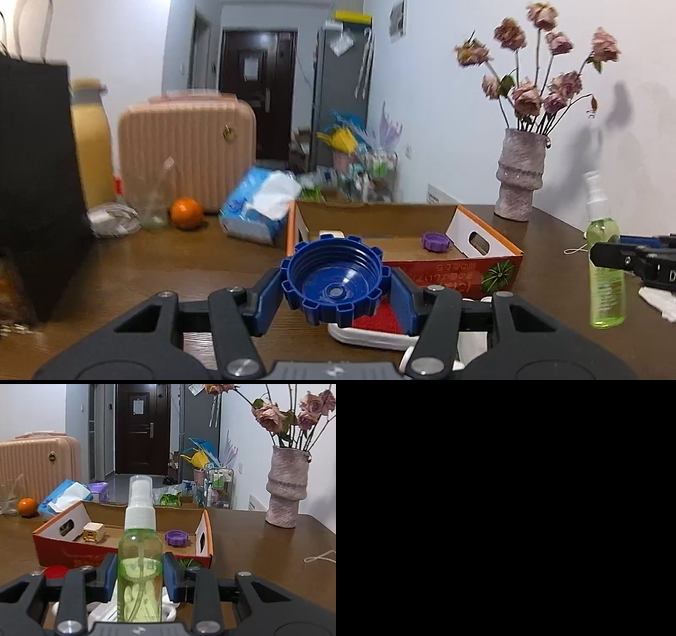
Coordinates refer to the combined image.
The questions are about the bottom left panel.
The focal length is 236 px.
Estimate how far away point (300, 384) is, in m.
0.762
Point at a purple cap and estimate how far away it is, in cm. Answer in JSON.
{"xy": [176, 537], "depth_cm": 53.2}
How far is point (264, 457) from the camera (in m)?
1.327
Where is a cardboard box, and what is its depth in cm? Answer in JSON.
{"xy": [97, 551], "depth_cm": 38.8}
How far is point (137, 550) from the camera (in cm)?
13.3
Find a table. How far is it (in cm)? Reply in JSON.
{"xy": [266, 559], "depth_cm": 46.2}
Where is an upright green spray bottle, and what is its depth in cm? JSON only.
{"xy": [139, 559], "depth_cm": 13.0}
